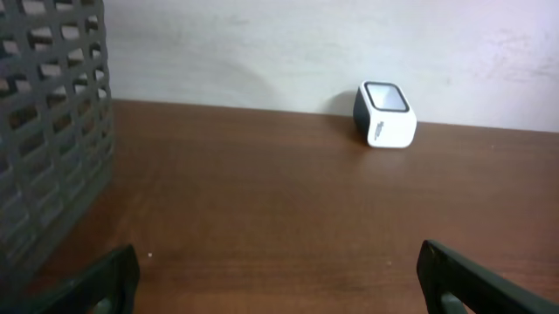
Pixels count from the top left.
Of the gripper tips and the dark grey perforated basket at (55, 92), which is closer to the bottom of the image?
The gripper tips are nearer the bottom of the image than the dark grey perforated basket at (55, 92).

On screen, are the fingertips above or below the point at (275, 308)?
In the picture, the fingertips are above the point at (275, 308).

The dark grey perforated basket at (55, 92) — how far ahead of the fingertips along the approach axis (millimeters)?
About 154 millimeters, forward only.

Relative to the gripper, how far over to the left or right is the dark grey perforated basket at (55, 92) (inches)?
I'd say 7.1 inches to the left.

